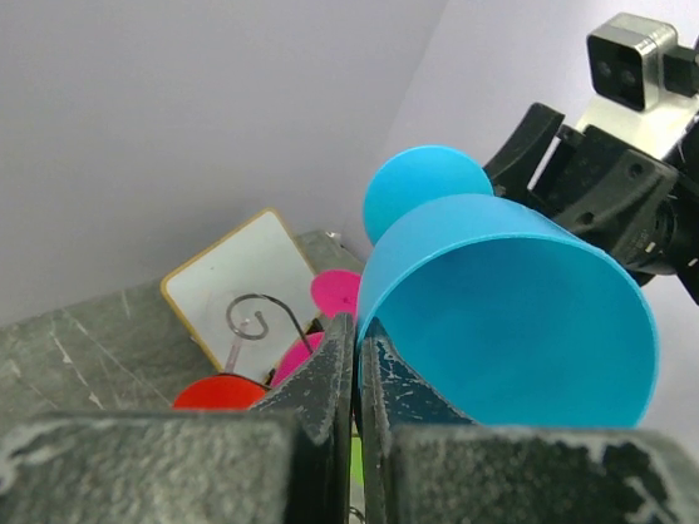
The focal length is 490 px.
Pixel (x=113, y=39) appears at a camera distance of 21 inches.
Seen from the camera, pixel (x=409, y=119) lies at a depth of 39 inches.
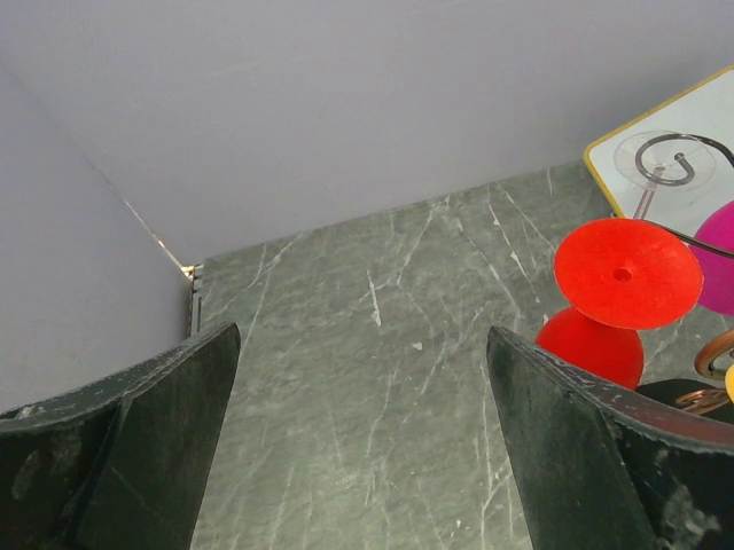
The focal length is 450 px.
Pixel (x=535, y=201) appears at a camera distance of 29 inches.
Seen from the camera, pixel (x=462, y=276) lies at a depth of 27 inches.
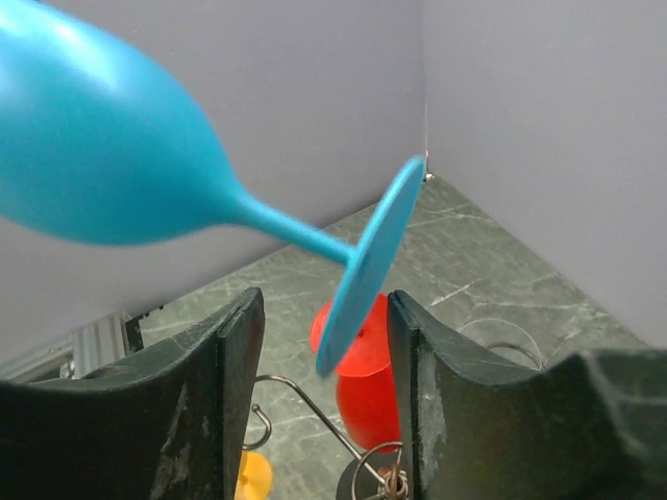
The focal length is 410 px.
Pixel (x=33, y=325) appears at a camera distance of 29 inches.
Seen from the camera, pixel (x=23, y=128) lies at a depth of 5 inches.
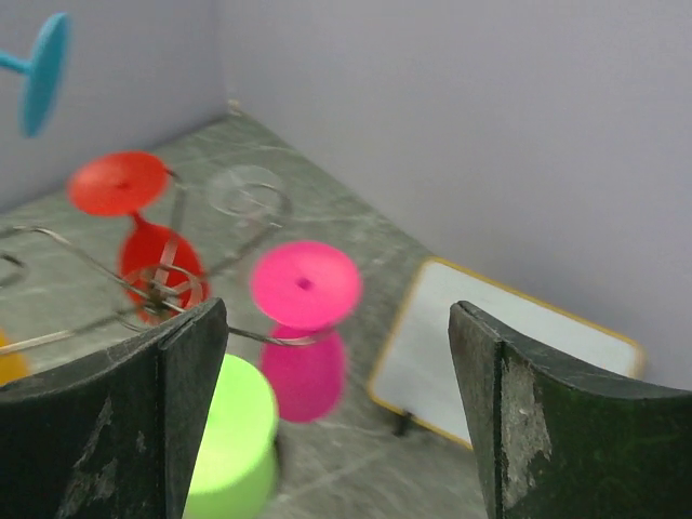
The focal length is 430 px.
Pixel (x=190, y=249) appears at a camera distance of 17 inches.
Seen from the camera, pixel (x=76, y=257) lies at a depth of 27 inches.
